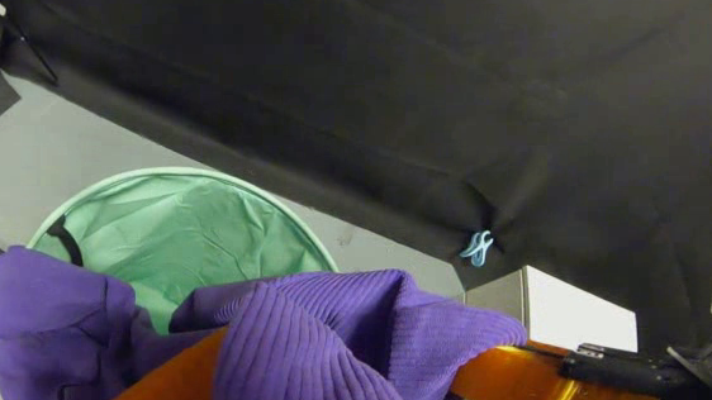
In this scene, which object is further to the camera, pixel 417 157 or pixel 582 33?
pixel 417 157

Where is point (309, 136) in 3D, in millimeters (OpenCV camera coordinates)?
(-94, -150, 826)

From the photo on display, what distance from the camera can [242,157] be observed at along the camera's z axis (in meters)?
0.880

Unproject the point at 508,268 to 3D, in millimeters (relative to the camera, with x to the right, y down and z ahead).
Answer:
(426, 218, 1051)

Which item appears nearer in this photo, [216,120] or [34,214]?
[34,214]

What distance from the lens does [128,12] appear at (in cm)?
55.8

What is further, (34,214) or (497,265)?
(497,265)

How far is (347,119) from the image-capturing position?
78.4 centimetres

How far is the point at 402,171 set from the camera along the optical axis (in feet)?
2.964

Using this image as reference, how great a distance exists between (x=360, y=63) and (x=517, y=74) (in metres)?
0.290

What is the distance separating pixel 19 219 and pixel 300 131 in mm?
611

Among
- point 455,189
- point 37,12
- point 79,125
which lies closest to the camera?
point 37,12

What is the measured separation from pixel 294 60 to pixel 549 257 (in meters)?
0.853

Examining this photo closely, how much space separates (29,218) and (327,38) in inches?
26.69

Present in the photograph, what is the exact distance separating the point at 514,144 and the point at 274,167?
0.535m

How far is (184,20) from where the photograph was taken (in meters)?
0.586

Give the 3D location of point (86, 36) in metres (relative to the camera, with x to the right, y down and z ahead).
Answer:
(-0.510, -0.361, 0.596)

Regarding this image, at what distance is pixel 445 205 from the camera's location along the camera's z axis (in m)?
0.984

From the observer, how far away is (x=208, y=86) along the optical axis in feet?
2.353

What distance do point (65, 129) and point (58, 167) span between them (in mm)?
107

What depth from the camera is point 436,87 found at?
0.705m

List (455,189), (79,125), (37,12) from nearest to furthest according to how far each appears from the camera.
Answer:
(37,12), (79,125), (455,189)

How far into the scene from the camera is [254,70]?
682mm
